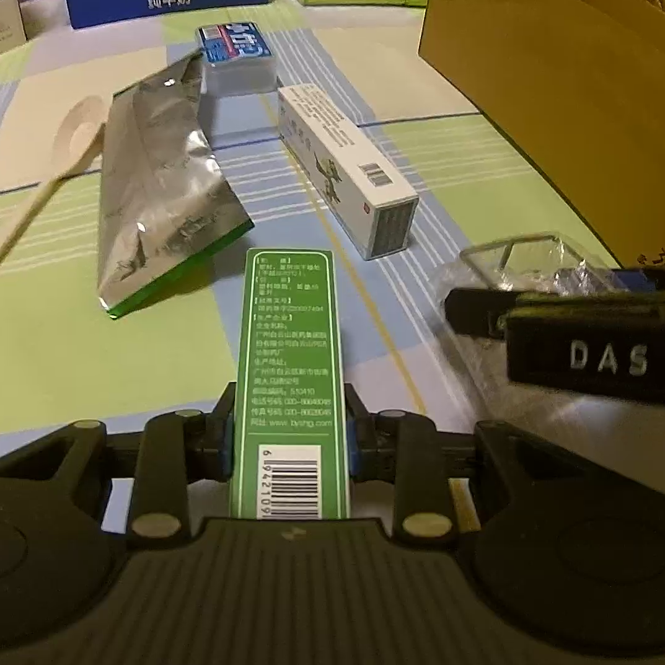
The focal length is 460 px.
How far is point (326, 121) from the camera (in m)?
0.252
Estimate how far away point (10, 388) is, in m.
0.181
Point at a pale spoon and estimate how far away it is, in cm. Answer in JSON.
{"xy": [77, 136], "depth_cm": 27.7}
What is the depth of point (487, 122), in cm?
33.4
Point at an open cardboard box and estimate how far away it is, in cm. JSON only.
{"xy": [607, 90], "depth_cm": 21.3}
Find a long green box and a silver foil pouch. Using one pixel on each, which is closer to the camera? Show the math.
Long green box: pixel (290, 357), depth ≈ 12.0 cm
Silver foil pouch: pixel (160, 183), depth ≈ 20.3 cm
Comparison: 12.0 < 20.3
Closer: long green box
